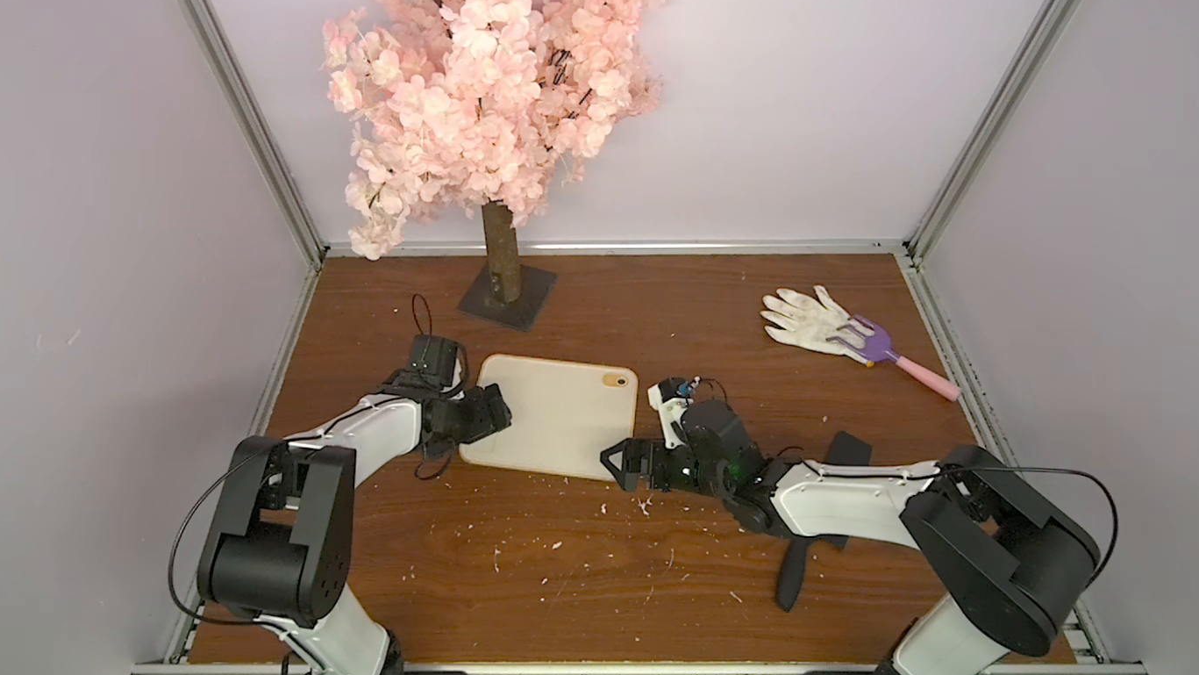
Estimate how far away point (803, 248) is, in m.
1.283
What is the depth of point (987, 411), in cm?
106.4
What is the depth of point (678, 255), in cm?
124.3
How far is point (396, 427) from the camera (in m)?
0.644
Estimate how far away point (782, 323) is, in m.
1.114
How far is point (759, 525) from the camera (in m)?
0.673
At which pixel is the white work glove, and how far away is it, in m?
(795, 319), 1.122 m
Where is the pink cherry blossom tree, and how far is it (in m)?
(474, 115), 0.658 m
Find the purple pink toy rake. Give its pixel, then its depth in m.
(878, 348), 1.068 m
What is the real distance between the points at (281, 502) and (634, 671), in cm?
49.5
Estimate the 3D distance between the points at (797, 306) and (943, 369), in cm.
25.3
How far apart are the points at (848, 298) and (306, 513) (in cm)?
97.7
